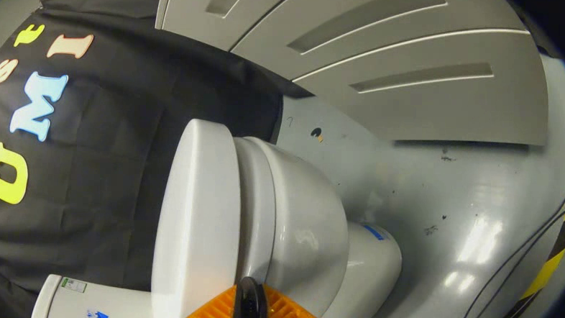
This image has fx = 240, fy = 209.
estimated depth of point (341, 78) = 0.300 m.
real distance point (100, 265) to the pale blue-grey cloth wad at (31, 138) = Not visible.
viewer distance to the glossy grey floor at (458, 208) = 0.369 m.
